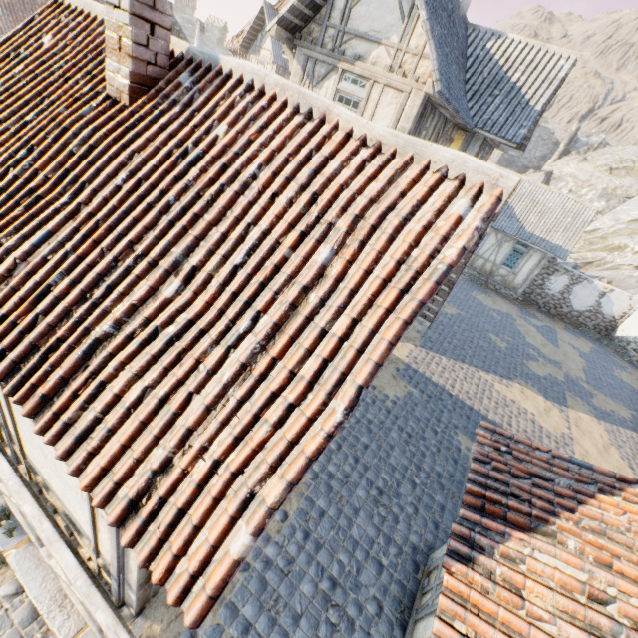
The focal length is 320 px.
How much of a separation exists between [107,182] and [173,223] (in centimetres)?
114

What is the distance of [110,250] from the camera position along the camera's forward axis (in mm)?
3371

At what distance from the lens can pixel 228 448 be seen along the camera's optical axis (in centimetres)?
253

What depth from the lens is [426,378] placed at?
10586 millimetres

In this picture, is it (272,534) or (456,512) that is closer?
(272,534)

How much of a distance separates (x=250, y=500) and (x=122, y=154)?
412 cm

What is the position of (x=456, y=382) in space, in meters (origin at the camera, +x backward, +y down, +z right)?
(-10.98, 2.18, 4.72)

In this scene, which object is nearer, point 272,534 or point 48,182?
point 48,182

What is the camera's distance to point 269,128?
367cm

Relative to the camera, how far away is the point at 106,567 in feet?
12.8

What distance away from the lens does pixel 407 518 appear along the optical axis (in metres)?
6.47

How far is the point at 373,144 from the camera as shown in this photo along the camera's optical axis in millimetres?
3365

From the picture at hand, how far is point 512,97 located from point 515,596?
13615mm

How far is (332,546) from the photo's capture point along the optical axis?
18.4 ft

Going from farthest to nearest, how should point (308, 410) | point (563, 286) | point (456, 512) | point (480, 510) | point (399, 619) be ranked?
point (563, 286) > point (456, 512) > point (399, 619) > point (480, 510) > point (308, 410)

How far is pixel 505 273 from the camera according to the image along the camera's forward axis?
818 inches

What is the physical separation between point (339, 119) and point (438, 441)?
7948mm

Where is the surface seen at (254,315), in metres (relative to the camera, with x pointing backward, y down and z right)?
(-2.84, -0.03, -0.57)

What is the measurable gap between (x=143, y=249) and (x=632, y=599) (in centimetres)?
557

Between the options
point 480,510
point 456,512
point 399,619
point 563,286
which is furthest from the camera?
point 563,286

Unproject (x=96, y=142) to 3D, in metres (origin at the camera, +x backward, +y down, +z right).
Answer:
(-3.95, -2.19, -2.76)

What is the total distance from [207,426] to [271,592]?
154 inches

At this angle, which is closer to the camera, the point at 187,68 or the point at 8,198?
the point at 8,198
